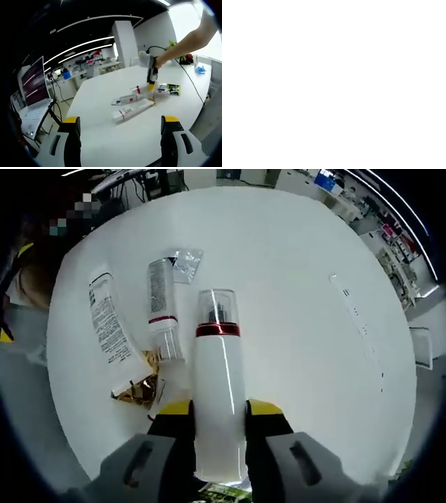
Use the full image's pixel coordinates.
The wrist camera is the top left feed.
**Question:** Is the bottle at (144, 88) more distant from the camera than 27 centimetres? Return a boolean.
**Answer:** true

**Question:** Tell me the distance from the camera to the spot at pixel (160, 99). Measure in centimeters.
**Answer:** ~30.6 centimetres

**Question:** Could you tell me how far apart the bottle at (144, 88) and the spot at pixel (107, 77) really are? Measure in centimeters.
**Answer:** ~60.7 centimetres

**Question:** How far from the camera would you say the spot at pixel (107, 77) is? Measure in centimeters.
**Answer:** ~89.8 centimetres

